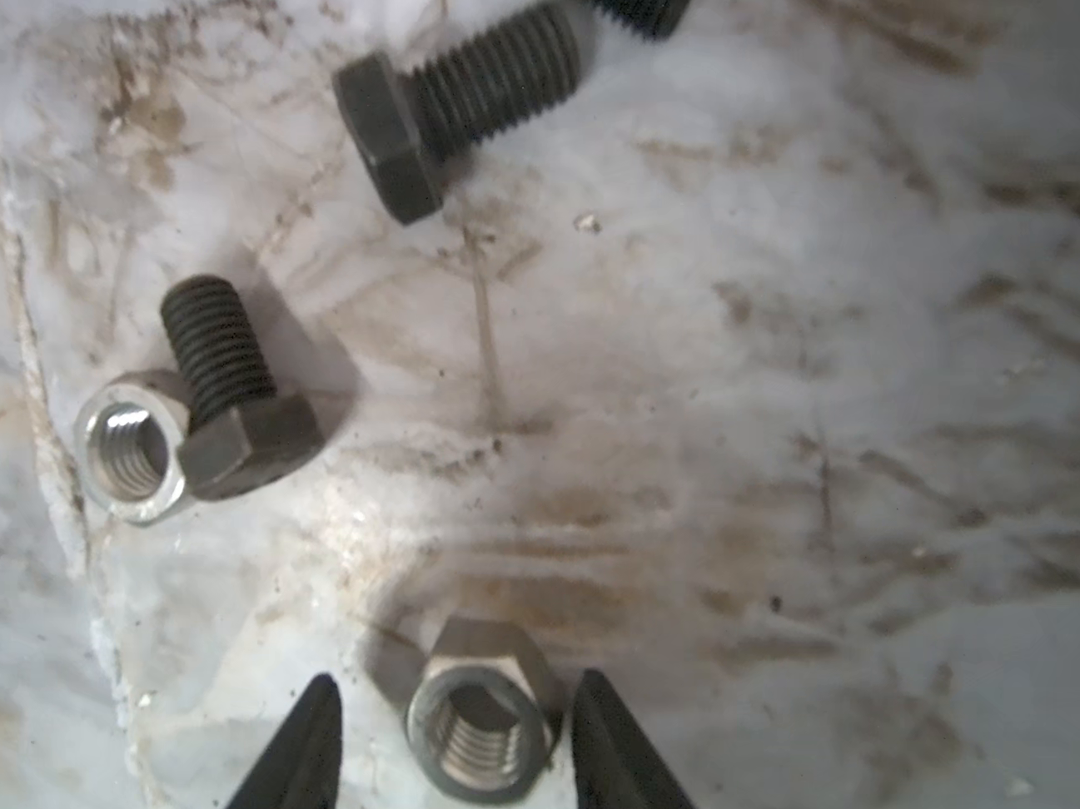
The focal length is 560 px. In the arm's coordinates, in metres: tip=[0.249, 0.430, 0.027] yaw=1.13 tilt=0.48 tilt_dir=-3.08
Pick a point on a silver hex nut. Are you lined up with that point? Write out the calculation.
Silver hex nut: at (133, 448)
Spot straight below the gripper: (461, 703)
Gap right in the image ≈ -0.066 m
Gap up in the image ≈ 0.037 m
Image right, in the arm's axes = (cos(yaw), sin(yaw)) = (cos(1.13), sin(1.13)) = (0.427, 0.904)
Image up, in the arm's axes = (-sin(yaw), cos(yaw)) = (-0.904, 0.427)
Move = gap right × image right + gap up × image up = -0.066 × (0.427, 0.904) + 0.037 × (-0.904, 0.427) = (-0.062, -0.044) m
New position = tip + move = (0.249, 0.430) + (-0.062, -0.044) = (0.187, 0.386) m
Length of the move = √((-0.062)² + (-0.044)²) = 0.076 m
Lined up (within 0.02 m)? 0.076 ≥ 0.02, so no
